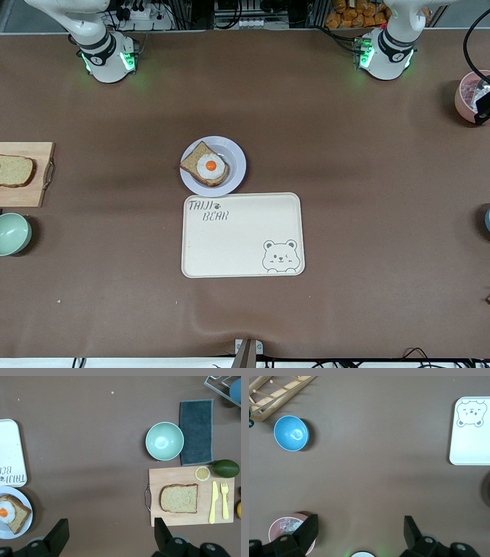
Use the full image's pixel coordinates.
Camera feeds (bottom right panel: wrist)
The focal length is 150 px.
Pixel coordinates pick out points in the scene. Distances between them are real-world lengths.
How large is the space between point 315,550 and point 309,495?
0.975 ft

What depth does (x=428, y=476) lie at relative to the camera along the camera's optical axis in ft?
2.09

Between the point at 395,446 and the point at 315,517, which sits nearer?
the point at 315,517

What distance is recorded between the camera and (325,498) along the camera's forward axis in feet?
2.21

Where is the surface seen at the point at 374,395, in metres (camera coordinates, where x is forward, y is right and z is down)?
(0.581, 0.015, -0.290)

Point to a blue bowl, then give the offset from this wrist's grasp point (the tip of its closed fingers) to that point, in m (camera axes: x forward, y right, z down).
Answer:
(291, 433), offset (0.439, -0.320, -0.208)

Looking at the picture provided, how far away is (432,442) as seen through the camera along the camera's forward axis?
0.61 m

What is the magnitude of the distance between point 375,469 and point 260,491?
548mm

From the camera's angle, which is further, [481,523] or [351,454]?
[481,523]

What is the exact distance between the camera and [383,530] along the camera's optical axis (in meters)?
0.69

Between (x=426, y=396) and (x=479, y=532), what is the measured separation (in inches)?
26.28

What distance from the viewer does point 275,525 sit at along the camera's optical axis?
2.108 ft

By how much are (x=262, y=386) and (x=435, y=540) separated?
30.94 inches

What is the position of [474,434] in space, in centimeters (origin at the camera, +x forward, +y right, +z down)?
(59.6, 42.6, -13.9)

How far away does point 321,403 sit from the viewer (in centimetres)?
59.3

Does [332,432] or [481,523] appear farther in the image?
[481,523]

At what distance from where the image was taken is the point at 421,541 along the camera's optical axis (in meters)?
0.11

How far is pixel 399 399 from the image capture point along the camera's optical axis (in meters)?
0.58
